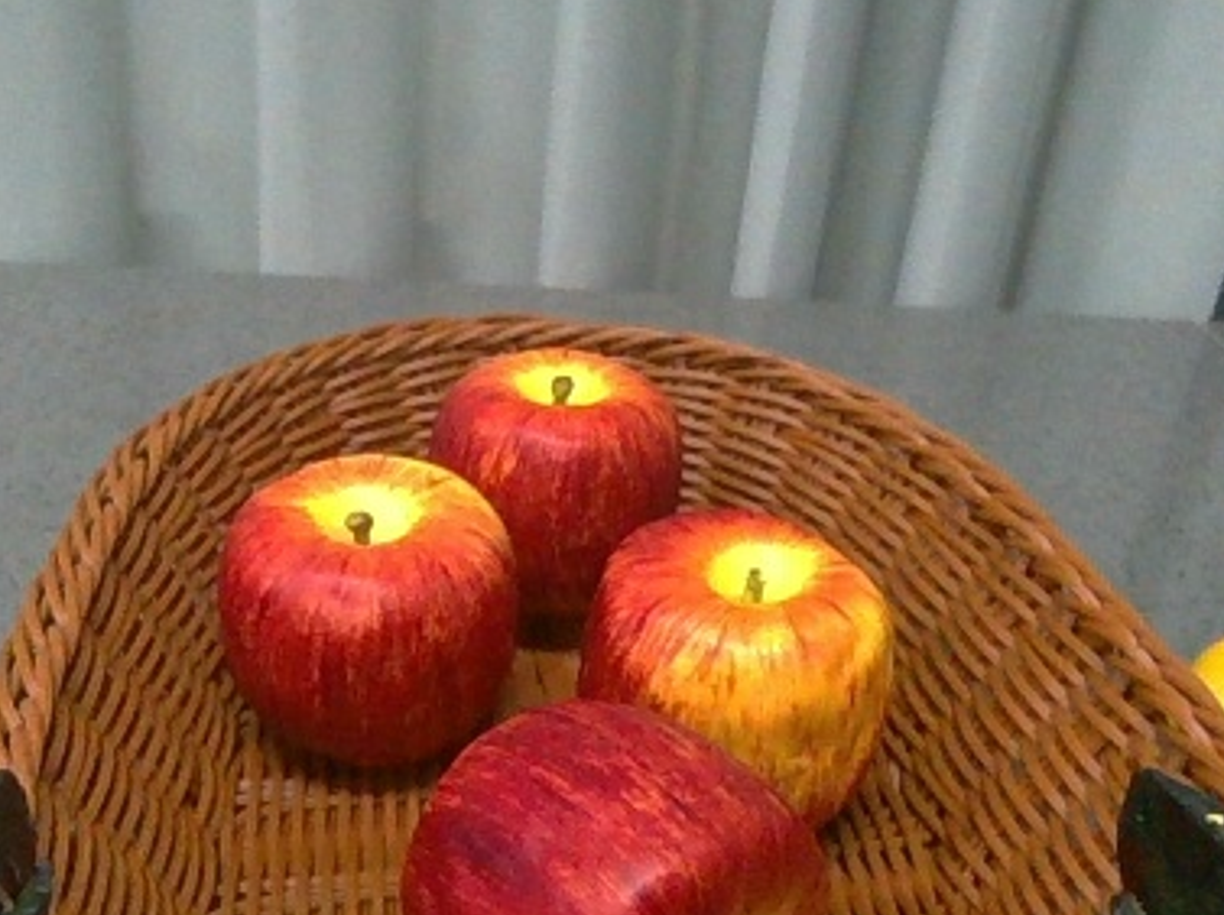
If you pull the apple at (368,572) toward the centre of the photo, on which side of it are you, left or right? Right.
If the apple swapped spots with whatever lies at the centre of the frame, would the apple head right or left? Right.
